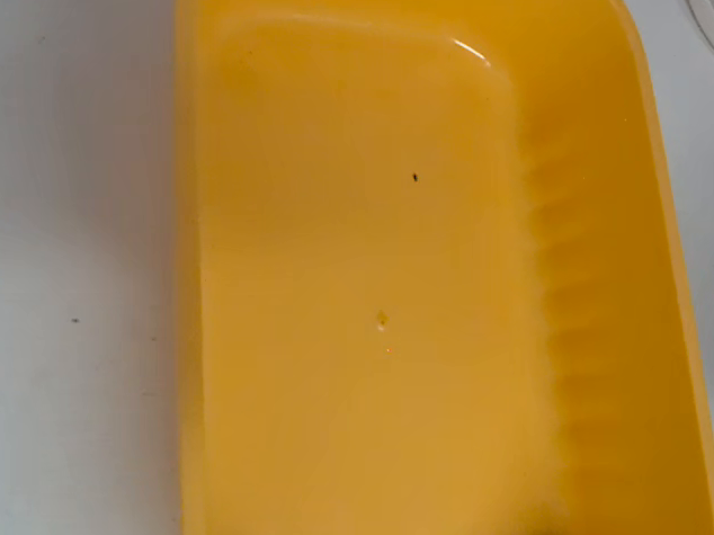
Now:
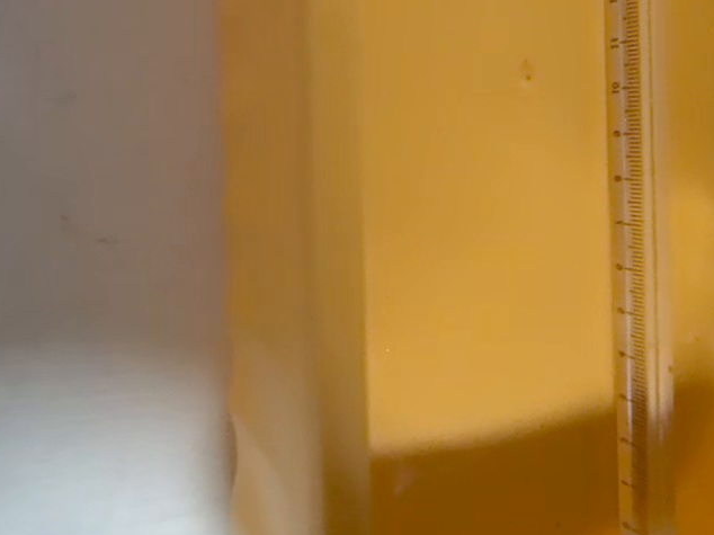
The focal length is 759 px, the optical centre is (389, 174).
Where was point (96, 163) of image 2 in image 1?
[147, 298]
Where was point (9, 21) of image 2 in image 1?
[100, 229]
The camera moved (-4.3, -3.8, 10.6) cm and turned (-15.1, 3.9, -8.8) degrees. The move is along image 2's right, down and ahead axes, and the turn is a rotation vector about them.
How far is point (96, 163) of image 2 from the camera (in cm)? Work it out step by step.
Same point in image 1: (147, 298)
Lens distortion: small, but non-square pixels can throw off triangulation
Depth by eye: about 12.9 cm
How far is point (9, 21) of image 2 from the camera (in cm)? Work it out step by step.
Same point in image 1: (100, 229)
Lens distortion: small, but non-square pixels can throw off triangulation
Depth by eye: about 12.1 cm
